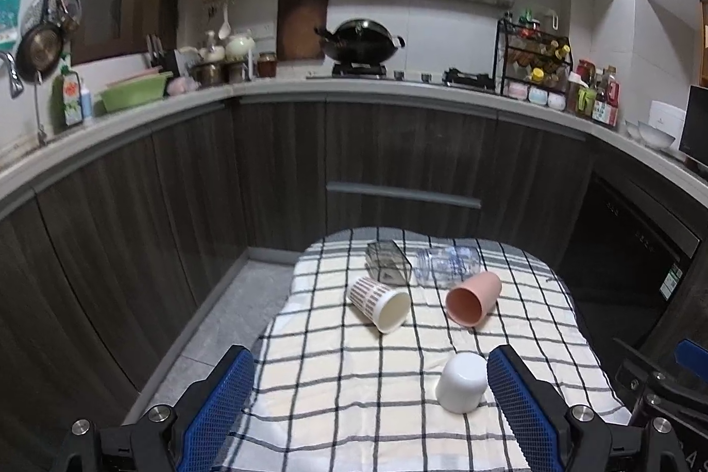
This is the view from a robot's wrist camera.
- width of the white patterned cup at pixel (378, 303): 6.2 cm
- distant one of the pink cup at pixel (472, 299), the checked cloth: The pink cup
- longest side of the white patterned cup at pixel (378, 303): 10.4 cm
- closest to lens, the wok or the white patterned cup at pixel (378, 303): The white patterned cup
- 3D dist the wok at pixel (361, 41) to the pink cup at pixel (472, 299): 102.7 cm
